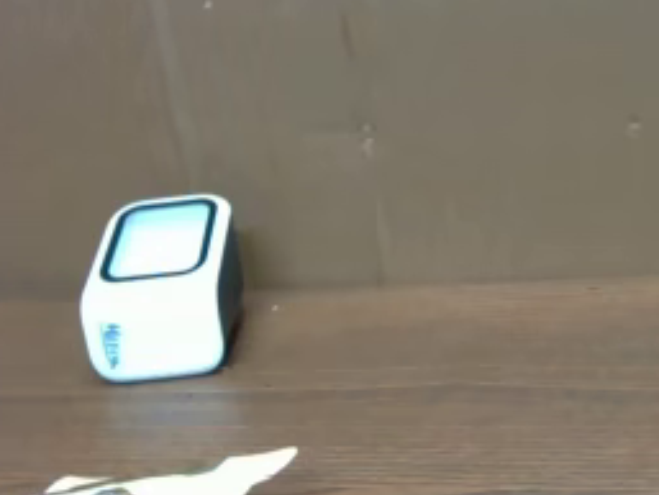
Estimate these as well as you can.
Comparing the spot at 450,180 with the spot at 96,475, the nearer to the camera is the spot at 96,475.
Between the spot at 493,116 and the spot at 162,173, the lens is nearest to the spot at 493,116.
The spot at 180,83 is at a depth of 64.6 cm.
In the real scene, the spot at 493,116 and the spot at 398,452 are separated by 25.9 cm, point to point.
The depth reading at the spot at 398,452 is 43.6 cm.
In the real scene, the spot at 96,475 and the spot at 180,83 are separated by 30.3 cm, point to point.
